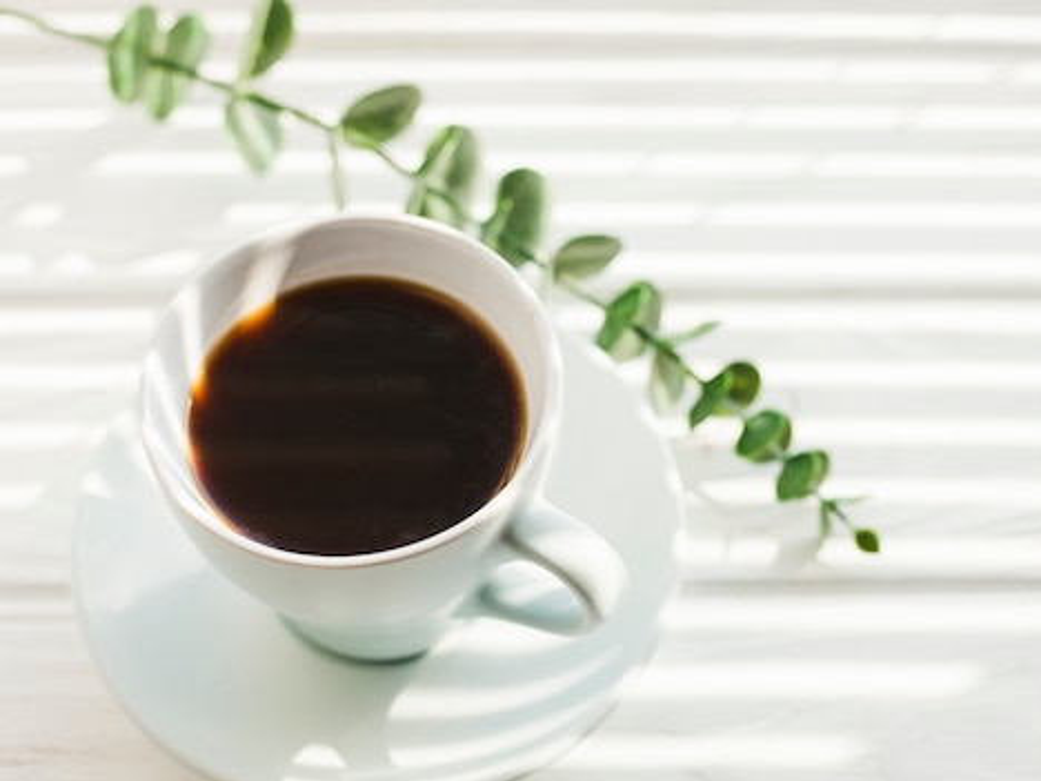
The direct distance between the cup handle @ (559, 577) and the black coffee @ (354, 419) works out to 60 mm.
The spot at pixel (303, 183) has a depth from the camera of 710 mm.
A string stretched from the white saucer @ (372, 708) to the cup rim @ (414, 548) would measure 69 mm.
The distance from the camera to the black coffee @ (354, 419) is 593 mm.
